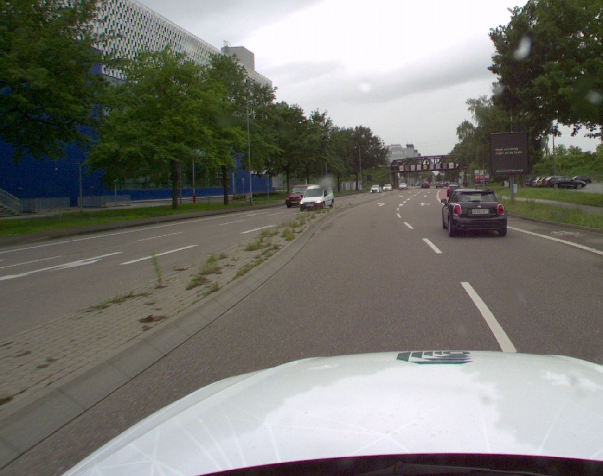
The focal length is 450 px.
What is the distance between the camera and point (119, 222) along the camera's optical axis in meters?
30.8

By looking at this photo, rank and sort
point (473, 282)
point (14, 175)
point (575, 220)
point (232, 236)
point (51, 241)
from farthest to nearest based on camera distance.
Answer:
point (14, 175) → point (51, 241) → point (232, 236) → point (575, 220) → point (473, 282)

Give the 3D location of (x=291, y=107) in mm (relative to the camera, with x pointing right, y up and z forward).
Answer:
(-1063, 22048, 78260)

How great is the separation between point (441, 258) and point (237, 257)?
13.4ft

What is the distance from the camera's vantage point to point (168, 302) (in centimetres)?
625

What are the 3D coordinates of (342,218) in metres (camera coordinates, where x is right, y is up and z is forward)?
(2.12, 0.90, 21.93)

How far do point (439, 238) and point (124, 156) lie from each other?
101 ft

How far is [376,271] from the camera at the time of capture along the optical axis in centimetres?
807

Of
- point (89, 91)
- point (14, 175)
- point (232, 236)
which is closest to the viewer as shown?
point (232, 236)

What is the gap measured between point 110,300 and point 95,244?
12255 mm

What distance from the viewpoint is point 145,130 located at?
129 feet

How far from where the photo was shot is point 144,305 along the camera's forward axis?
20.2ft

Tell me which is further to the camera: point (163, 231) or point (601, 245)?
point (163, 231)

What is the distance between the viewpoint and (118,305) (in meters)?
6.23

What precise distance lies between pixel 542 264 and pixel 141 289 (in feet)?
21.4

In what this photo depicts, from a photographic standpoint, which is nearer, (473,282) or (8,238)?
(473,282)

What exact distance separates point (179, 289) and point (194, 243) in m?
8.91

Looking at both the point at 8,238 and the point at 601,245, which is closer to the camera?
the point at 601,245

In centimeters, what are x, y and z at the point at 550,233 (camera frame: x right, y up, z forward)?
(741, 1, 1219)

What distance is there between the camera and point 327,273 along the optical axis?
323 inches

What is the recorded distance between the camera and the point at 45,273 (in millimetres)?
11822

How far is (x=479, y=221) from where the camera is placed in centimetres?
1144

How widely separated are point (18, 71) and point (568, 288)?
2402 centimetres
